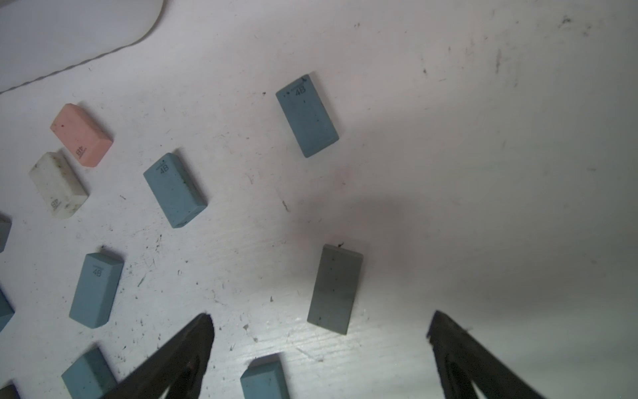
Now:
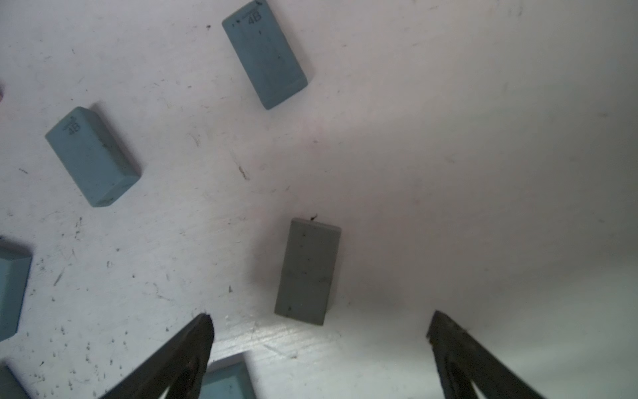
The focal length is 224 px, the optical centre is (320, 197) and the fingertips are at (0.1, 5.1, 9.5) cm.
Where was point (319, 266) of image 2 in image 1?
[344, 285]
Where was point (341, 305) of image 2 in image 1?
[361, 318]
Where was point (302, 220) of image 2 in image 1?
[331, 246]
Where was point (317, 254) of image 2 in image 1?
[343, 275]
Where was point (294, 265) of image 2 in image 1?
[324, 283]
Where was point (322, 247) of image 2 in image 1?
[347, 269]
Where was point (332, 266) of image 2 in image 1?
[355, 286]
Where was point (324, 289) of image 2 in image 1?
[348, 304]
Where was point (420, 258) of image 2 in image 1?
[429, 283]
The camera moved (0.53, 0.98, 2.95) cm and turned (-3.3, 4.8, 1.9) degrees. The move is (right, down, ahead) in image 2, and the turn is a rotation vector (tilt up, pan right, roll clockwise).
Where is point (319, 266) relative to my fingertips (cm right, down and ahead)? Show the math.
Same point in image 1: (344, 285)
Lens distortion: small
Without the rotation = (344, 285) rotated by (3.3, -4.8, -1.9) degrees = (327, 269)
Shift in x = 327 - 319 = 8 px, too small to triangulate
Depth by eye ≈ 11.0 cm
Right of the camera ≈ 0.0 cm
Down from the camera ≈ 3.1 cm
Offset = (right, down, depth) - fingertips = (0.0, 3.1, 11.0) - (0.1, 5.1, 9.5) = (-0.1, -2.0, 1.5) cm
Between the fingers? no
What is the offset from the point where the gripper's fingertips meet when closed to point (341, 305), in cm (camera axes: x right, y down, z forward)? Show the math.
Same point in image 1: (361, 318)
Lens distortion: small
Without the rotation = (361, 318) rotated by (3.3, -4.8, -1.9) degrees = (345, 299)
Shift in y = 299 - 305 = -6 px, too small to triangulate
Depth by eye ≈ 11.6 cm
Right of the camera ≈ 1.1 cm
Down from the camera ≈ 5.2 cm
Offset = (right, down, depth) - fingertips = (1.1, 5.2, 11.6) - (0.1, 5.1, 9.5) = (1.0, 0.1, 2.1) cm
Between the fingers? no
